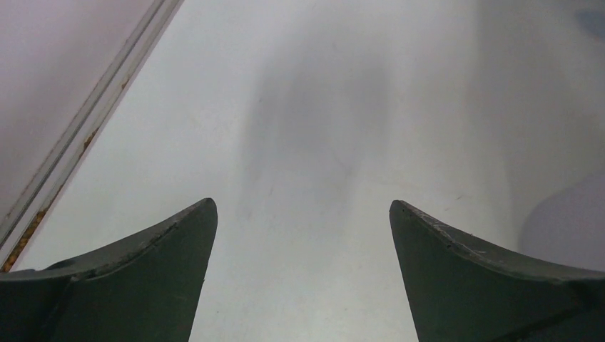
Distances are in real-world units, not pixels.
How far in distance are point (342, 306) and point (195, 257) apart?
6.74 inches

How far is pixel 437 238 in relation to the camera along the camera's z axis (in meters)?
0.098

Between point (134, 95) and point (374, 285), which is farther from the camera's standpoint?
point (134, 95)

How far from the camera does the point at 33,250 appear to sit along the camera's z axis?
263 millimetres

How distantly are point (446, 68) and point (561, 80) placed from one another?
145 mm

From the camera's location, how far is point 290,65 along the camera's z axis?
362 mm

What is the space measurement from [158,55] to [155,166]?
146 mm

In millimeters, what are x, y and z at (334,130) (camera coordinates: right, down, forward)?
(32, -45, 328)

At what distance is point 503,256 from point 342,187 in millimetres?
221

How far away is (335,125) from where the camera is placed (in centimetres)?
33.0

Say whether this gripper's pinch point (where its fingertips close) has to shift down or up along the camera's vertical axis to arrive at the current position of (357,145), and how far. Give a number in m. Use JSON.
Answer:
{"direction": "up", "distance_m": 0.046}

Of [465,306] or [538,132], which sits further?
[538,132]

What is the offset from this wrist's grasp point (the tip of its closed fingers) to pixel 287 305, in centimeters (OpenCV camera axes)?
(-1.3, 9.4, 10.6)

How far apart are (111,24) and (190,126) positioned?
17.4 centimetres

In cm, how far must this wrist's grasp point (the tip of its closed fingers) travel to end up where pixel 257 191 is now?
15.2

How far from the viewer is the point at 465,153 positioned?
0.326 meters

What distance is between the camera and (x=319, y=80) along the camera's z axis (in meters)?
0.355

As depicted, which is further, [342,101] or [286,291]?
[342,101]

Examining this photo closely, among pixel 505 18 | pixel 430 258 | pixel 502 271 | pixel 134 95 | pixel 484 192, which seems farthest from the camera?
pixel 505 18

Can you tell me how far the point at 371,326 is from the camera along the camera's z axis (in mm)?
252

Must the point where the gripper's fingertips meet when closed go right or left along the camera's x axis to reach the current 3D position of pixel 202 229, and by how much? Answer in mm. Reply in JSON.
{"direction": "left", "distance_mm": 43}

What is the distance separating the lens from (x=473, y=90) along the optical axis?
1.190 feet

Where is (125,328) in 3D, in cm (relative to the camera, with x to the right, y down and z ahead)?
(-4.6, 4.0, 7.8)

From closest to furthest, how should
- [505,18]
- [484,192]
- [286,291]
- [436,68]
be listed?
[286,291] < [484,192] < [436,68] < [505,18]

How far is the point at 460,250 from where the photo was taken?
87 mm

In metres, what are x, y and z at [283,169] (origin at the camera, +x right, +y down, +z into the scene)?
(-0.020, -0.002, 0.306)

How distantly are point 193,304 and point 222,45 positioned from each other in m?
0.324
